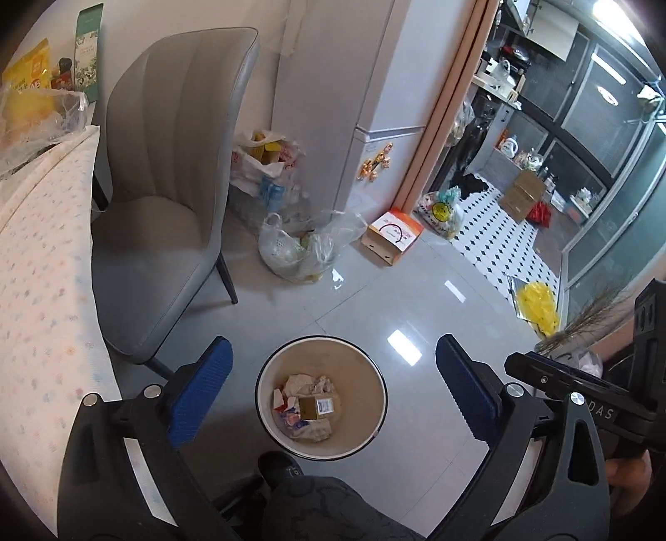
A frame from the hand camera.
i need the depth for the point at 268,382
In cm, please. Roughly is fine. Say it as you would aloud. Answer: forty-seven centimetres
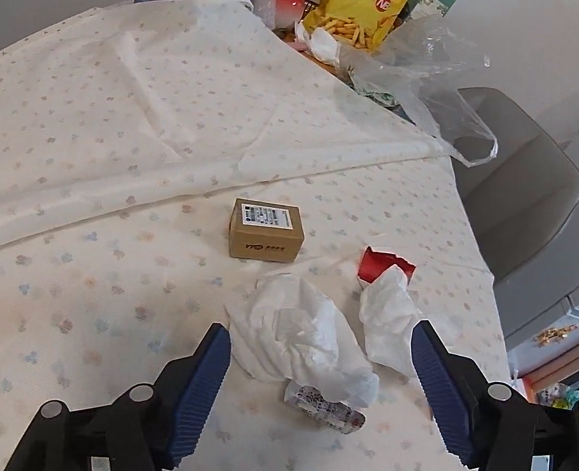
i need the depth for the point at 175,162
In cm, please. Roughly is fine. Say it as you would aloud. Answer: twenty-three centimetres
